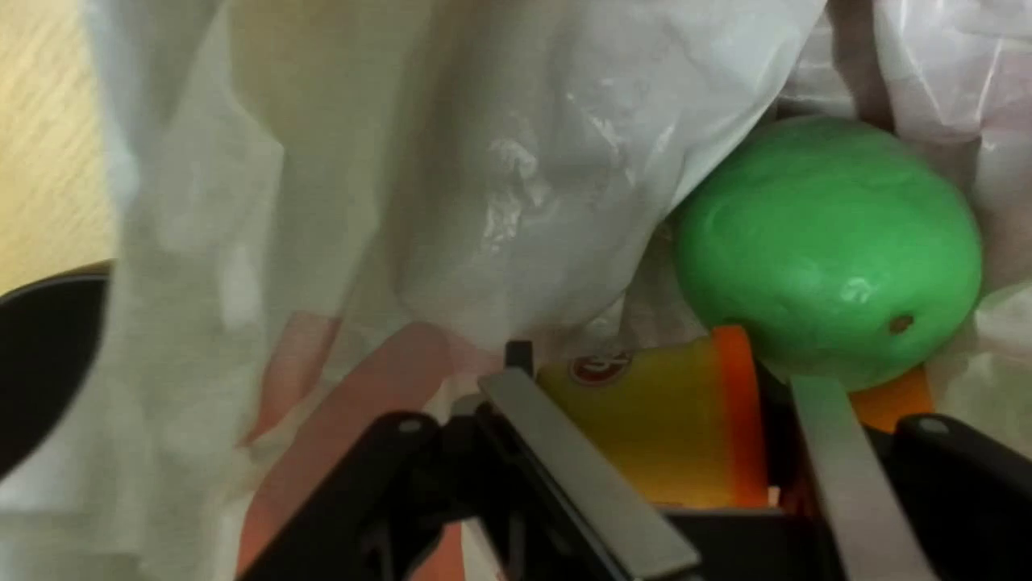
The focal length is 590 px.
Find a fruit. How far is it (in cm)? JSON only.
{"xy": [830, 249], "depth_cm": 14.9}
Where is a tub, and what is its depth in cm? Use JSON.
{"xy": [649, 424], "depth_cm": 12.7}
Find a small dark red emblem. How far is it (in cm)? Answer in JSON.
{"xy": [597, 368], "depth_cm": 14.0}
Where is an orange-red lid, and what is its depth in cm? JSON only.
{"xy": [742, 415], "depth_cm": 12.4}
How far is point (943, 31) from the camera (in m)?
0.173
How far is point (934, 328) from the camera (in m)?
0.155
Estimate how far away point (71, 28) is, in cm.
20.7
